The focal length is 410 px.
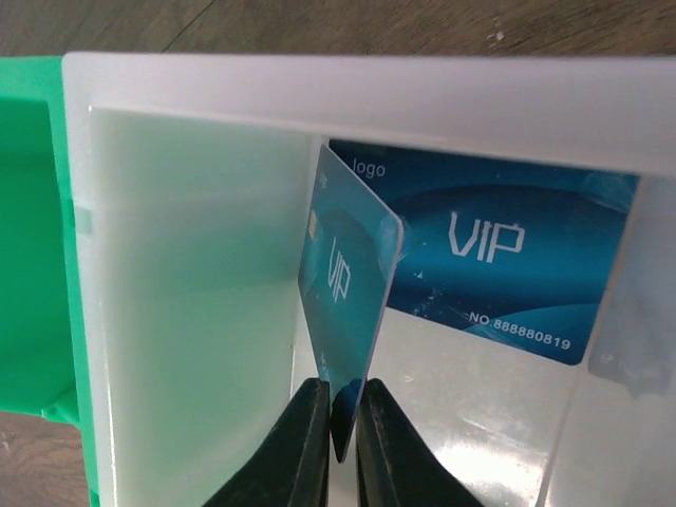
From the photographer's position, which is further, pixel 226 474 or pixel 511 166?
pixel 226 474

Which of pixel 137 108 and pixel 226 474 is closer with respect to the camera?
pixel 137 108

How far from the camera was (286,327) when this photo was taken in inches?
6.27

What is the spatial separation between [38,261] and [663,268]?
0.773 feet

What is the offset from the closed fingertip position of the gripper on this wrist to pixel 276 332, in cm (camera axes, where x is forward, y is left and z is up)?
(5.9, 2.4, 0.5)

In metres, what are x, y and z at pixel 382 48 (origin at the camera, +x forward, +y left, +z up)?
(0.128, -0.015, 0.064)

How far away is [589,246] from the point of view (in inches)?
4.06

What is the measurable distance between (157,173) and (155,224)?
1.2 centimetres

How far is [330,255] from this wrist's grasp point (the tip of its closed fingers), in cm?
3.8

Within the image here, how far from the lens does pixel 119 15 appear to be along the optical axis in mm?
195

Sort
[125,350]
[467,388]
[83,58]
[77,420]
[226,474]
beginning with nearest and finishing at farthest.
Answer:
[83,58], [125,350], [467,388], [226,474], [77,420]

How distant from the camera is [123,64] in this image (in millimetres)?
74

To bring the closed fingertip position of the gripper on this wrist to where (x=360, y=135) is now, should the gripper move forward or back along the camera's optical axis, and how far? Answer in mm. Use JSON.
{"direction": "back", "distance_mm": 41}

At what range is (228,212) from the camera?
0.386 feet

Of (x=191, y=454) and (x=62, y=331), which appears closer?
(x=191, y=454)

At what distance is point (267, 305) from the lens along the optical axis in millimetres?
145

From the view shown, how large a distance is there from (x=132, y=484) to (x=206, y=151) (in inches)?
3.73

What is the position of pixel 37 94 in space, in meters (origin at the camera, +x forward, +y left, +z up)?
(0.094, 0.069, 0.036)

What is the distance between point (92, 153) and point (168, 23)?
0.126 metres

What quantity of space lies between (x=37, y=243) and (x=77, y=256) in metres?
0.119

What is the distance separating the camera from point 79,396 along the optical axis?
11.1cm

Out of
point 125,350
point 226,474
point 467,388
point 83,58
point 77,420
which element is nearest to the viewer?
point 83,58

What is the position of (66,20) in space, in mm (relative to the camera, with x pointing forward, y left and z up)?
(219, 145, 125)

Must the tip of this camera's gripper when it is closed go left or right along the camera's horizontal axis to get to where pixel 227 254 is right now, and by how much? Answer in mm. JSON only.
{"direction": "left", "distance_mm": 34}

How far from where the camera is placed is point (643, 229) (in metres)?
0.097

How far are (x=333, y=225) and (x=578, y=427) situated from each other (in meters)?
0.090

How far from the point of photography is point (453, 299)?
0.125 meters
